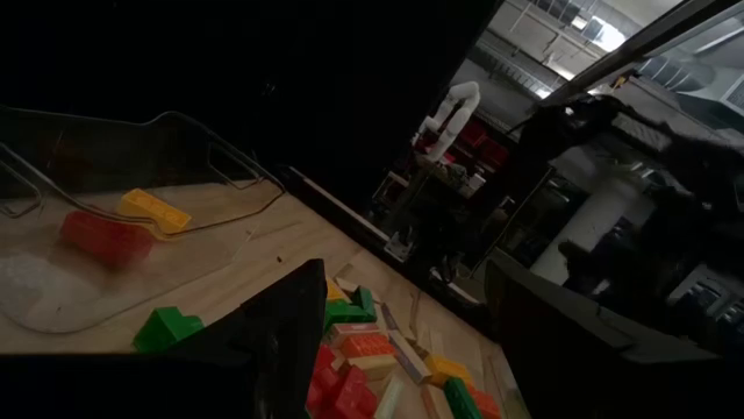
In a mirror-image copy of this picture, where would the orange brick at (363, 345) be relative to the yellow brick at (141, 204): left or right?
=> Left
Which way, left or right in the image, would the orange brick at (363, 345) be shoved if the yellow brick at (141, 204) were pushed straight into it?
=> Right
